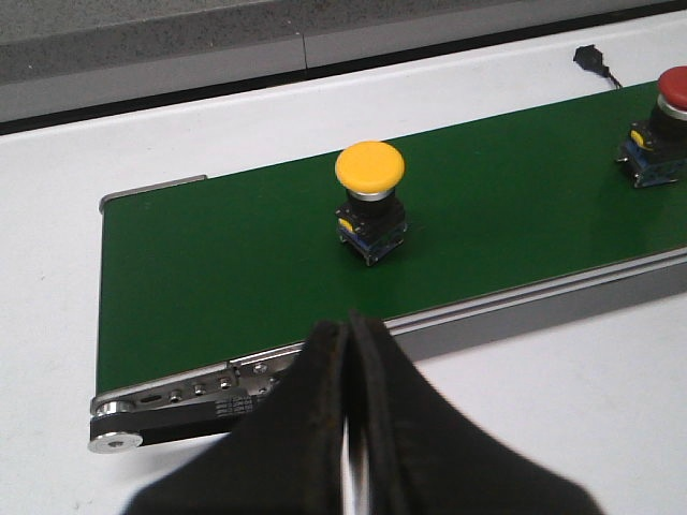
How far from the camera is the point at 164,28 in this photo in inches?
18.99

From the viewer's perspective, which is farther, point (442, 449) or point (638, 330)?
point (638, 330)

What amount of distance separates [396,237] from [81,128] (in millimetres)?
376

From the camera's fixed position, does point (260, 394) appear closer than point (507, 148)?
Yes

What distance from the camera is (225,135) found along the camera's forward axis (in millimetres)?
518

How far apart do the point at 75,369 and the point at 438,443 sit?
0.378m

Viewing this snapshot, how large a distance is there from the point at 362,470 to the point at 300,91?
1.628 feet

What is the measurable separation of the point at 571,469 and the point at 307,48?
432 millimetres

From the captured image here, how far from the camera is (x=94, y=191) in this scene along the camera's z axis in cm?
48.2

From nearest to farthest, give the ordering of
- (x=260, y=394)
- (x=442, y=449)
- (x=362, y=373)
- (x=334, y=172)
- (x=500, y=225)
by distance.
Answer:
(x=442, y=449)
(x=362, y=373)
(x=260, y=394)
(x=500, y=225)
(x=334, y=172)

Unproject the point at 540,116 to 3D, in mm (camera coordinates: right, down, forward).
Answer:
(151, -91, 409)

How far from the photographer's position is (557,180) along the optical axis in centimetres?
36.9

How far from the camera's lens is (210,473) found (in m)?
0.062

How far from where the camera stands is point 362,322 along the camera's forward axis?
11.4 centimetres

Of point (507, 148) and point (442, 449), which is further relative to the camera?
point (507, 148)

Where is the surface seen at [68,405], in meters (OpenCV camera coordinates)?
(-0.189, 0.117, 0.364)

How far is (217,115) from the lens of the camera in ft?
1.756

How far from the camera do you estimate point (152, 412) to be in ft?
0.961

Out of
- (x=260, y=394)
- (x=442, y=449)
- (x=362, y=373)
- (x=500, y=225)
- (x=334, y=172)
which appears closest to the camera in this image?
(x=442, y=449)

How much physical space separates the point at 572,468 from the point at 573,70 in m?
0.396

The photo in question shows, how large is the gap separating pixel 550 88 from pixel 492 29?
0.097 m

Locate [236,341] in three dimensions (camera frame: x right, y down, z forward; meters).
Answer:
(-0.064, 0.064, 0.311)

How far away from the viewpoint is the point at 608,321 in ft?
1.238
